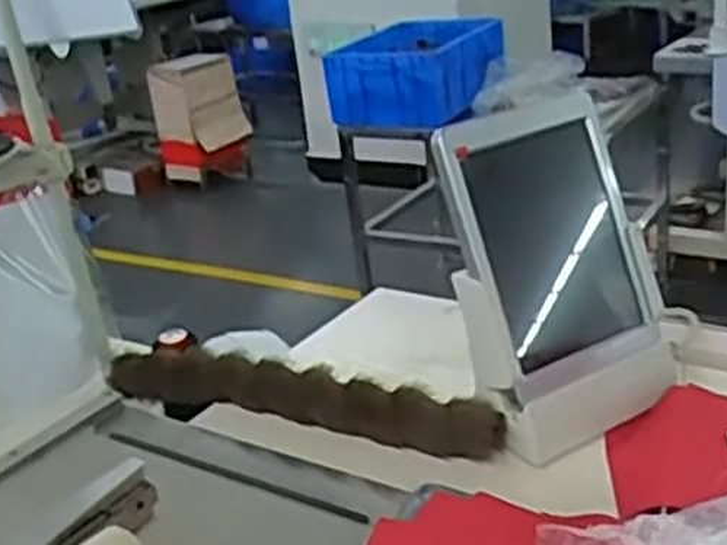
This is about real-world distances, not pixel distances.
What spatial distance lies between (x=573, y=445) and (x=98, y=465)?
0.36 m

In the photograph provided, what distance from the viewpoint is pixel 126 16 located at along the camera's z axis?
2.978 ft

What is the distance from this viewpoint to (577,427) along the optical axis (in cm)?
72.6

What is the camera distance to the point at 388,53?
2336mm

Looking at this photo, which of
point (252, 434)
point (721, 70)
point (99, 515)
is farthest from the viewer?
point (721, 70)

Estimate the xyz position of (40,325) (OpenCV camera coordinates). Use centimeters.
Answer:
(-31.8, 5.2, 97.4)

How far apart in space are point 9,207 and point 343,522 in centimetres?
49.4

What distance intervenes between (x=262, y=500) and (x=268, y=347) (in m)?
0.69

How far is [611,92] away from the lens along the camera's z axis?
2.39m

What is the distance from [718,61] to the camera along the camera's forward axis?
245.2 centimetres

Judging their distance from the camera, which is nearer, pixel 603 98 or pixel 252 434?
pixel 252 434

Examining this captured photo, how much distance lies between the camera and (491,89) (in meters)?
2.52

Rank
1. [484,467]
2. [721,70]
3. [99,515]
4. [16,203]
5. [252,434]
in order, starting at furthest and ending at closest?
[721,70] > [16,203] > [252,434] > [484,467] > [99,515]

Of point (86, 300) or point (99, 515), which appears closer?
point (99, 515)

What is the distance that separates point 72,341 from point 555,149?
54.3 cm

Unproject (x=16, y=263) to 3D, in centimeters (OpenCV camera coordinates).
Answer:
(-33.4, -0.9, 95.5)

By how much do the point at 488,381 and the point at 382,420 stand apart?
0.09m

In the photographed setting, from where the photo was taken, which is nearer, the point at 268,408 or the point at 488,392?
the point at 488,392

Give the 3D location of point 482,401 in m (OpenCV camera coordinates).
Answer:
(0.088, 0.095, 0.717)

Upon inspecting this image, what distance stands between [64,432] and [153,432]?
0.262ft

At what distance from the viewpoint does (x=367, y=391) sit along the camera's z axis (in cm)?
75.8

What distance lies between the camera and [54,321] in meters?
0.98

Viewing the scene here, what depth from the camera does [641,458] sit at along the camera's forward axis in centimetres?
69.8
